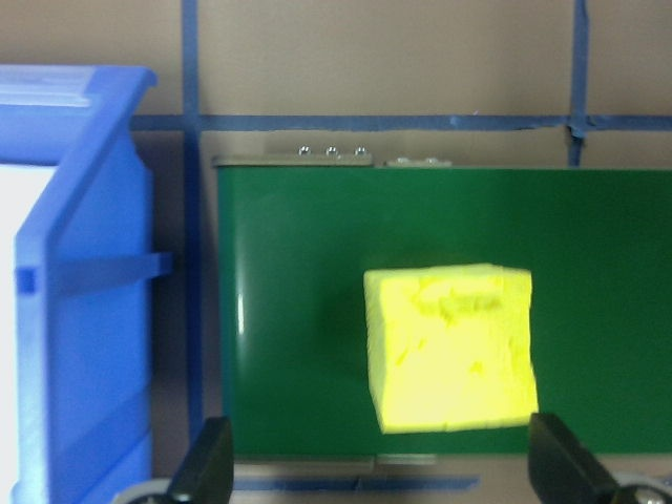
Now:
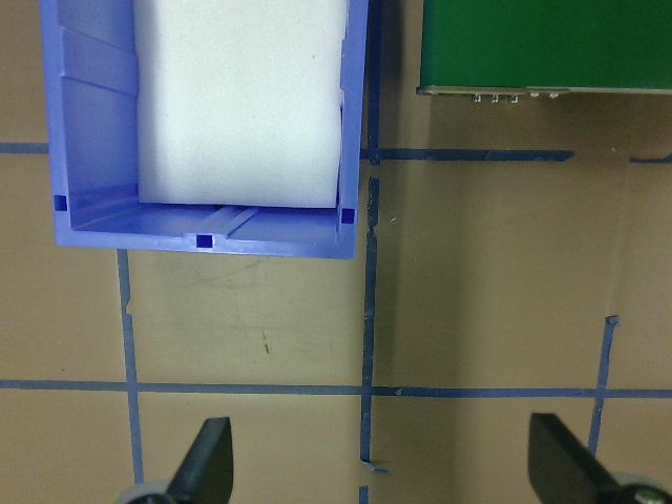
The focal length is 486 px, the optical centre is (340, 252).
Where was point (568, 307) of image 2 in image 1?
out of view
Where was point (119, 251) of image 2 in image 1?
out of view
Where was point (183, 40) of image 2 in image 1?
out of view
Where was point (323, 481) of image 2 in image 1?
out of view
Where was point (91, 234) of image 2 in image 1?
out of view
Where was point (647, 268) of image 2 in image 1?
out of view
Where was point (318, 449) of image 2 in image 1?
out of view
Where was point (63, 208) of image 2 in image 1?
out of view
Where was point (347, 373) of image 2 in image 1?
out of view
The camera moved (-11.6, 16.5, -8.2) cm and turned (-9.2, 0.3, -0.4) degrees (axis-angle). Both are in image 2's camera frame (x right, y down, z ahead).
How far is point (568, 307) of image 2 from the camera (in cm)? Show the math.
In image 1: out of view, so can't triangulate
Depth ~ 47.9 cm
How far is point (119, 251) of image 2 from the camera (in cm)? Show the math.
In image 1: out of view, so can't triangulate
Depth ~ 47.4 cm
